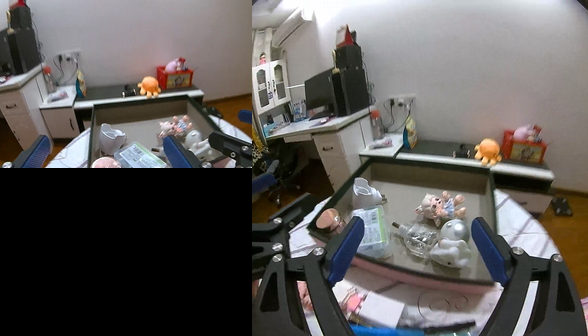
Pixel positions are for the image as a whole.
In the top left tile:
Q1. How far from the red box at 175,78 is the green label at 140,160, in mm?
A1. 1116 millimeters

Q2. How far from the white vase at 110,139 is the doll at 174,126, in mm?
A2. 146 millimeters

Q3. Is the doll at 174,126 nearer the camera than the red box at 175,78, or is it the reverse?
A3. the doll

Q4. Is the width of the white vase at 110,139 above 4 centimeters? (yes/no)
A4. yes

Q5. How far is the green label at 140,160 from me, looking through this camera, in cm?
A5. 21.9 centimeters

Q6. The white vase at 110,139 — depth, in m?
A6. 0.257 meters

